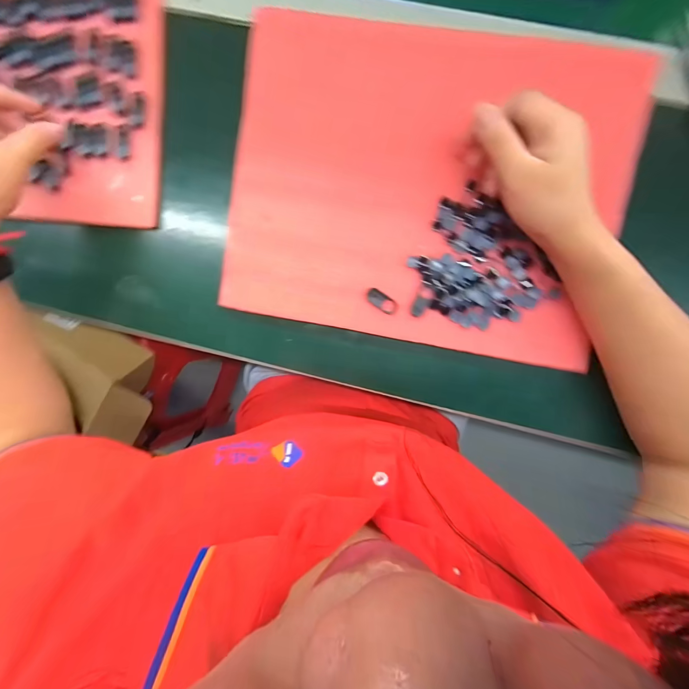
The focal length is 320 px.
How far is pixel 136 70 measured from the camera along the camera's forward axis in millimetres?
296

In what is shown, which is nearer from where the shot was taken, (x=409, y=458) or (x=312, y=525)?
(x=312, y=525)

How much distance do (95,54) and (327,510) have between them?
17.41 inches

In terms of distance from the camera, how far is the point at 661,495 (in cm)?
30.1

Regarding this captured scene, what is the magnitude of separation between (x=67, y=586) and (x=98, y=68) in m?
0.413

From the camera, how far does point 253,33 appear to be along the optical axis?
28.5 centimetres

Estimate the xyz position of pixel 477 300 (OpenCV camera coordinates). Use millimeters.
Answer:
(119, -39, 288)

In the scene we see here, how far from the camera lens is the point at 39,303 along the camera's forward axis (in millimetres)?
340

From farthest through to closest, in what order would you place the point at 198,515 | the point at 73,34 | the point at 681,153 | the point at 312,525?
the point at 681,153 > the point at 73,34 > the point at 198,515 > the point at 312,525

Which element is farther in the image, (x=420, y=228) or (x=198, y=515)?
(x=420, y=228)

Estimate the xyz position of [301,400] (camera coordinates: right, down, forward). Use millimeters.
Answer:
(-62, 80, 461)

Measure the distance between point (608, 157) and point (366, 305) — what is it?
0.248 meters

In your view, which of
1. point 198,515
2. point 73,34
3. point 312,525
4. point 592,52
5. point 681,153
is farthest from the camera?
point 681,153

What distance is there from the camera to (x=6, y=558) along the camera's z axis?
180 millimetres

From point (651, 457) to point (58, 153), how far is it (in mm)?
633

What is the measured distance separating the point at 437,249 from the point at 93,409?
0.607 metres

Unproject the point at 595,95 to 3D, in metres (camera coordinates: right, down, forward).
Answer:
(0.216, -0.214, 0.277)

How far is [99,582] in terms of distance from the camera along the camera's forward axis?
6.77 inches

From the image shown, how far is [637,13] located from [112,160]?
0.481 meters

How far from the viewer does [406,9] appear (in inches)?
11.58

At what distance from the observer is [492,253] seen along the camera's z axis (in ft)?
0.938

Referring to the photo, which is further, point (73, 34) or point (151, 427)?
point (151, 427)

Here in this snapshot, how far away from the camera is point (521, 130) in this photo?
0.232m
